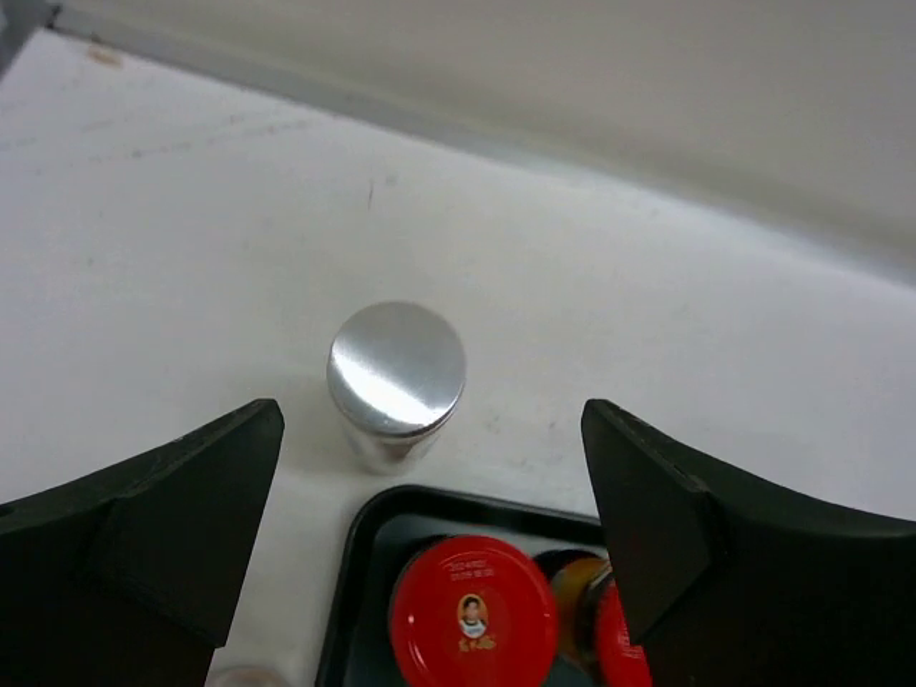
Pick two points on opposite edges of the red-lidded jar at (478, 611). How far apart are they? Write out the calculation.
True span ≈ 6.6 cm
Endpoints: (390, 611), (556, 611)
Span in pixels = 556 − 390 = 166 px
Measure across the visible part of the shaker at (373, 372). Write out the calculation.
True span ≈ 5.6 cm
Endpoints: (332, 344), (445, 420)
Span in pixels = √((445 − 332)² + (420 − 344)²) = 136 px
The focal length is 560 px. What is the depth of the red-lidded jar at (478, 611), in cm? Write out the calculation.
Distance from the camera = focal length × true span / span in pixels = 560 × 6.6 / 166 = 22.3 cm
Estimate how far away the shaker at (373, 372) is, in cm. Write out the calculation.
Distance from the camera = focal length × true span / span in pixels = 560 × 5.6 / 136 = 23.1 cm
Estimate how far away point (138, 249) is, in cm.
39.1
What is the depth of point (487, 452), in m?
0.377
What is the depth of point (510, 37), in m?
0.390
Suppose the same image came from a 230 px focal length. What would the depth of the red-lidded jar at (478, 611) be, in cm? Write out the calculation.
Distance from the camera = focal length × true span / span in pixels = 230 × 6.6 / 166 = 9.1 cm
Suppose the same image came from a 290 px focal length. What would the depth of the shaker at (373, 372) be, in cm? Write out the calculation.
Distance from the camera = focal length × true span / span in pixels = 290 × 5.6 / 136 = 11.9 cm
